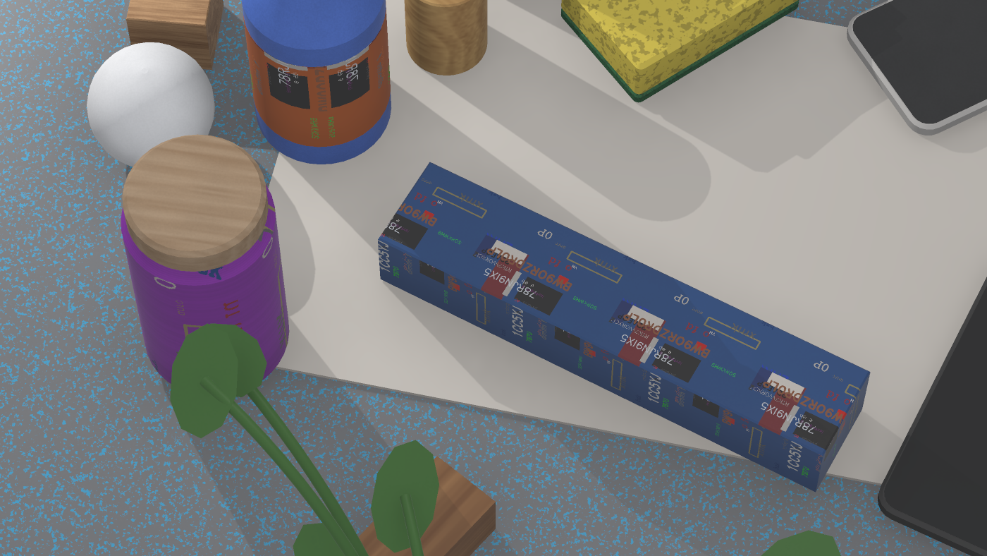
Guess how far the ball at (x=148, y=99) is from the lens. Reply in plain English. 136 cm.
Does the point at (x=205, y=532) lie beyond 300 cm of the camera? No
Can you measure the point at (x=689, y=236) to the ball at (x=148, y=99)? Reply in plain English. 25 cm or so.
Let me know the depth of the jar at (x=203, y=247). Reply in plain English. The jar at (x=203, y=247) sits about 124 cm away.
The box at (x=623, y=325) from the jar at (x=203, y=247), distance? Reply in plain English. Best guess: 19 cm.
